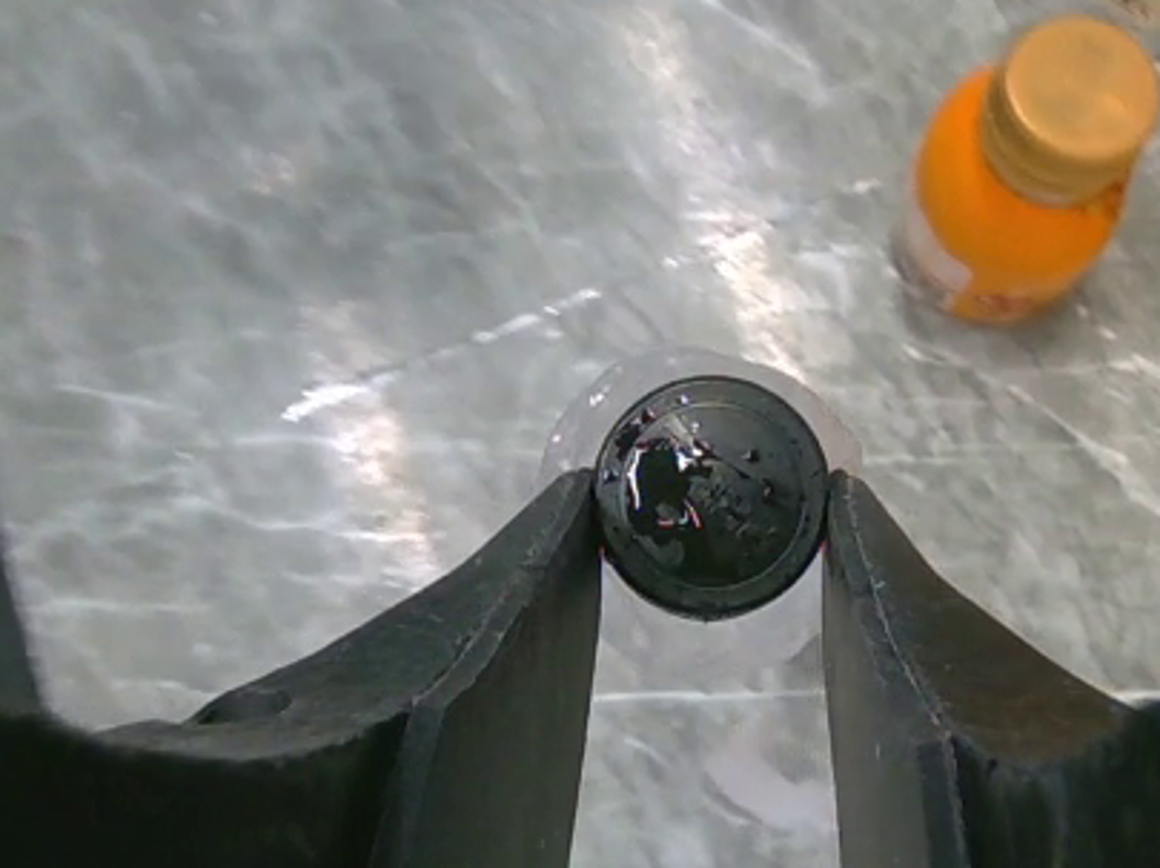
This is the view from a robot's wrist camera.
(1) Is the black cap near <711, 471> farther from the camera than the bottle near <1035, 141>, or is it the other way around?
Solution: bottle
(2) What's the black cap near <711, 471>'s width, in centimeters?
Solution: 2.8
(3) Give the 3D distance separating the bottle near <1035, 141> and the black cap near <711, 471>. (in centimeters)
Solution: 16.0
